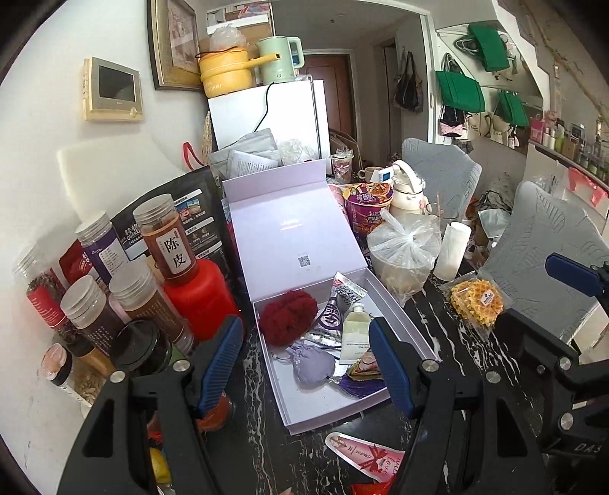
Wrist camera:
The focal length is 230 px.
camera depth of the fluffy dark-red yarn pompom ... 36.2 cm.
true length of the fluffy dark-red yarn pompom ... 10.1 cm.
the fluffy dark-red yarn pompom width, estimated ... 7.0 cm.
the lilac cardboard box distance from viewpoint ... 44.8 cm.
